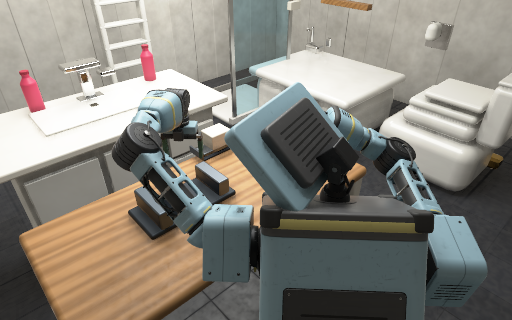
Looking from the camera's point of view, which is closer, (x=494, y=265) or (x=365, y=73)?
(x=494, y=265)

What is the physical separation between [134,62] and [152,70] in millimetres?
1260

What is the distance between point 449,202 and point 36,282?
9.235 feet

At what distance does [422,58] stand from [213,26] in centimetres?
246.0

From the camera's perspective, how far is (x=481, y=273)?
2.386 ft

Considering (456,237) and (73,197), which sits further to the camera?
(73,197)

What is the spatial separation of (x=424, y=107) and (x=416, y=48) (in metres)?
1.447

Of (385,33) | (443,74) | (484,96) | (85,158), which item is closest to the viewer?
(85,158)

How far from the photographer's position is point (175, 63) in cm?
428.4

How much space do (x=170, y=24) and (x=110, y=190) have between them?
2774 mm

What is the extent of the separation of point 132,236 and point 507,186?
2897 millimetres

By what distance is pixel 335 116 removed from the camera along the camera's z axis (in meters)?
1.012

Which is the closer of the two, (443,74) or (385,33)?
(443,74)

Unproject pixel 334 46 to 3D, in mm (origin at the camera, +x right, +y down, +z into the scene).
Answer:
(1002, -1449, 4542)

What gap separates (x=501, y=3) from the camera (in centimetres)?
310.0

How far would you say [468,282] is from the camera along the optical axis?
745mm

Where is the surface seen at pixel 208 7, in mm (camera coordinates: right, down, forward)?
(-571, -1833, 4275)

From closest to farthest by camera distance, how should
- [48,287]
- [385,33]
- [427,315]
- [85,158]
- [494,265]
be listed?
[48,287]
[85,158]
[427,315]
[494,265]
[385,33]

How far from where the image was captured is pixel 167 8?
12.900 feet

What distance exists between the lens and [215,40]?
14.892 ft

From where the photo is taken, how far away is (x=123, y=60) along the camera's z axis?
151.08 inches

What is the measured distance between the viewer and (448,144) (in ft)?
8.525

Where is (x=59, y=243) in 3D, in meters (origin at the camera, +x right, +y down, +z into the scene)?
(-0.658, 0.280, 1.191)
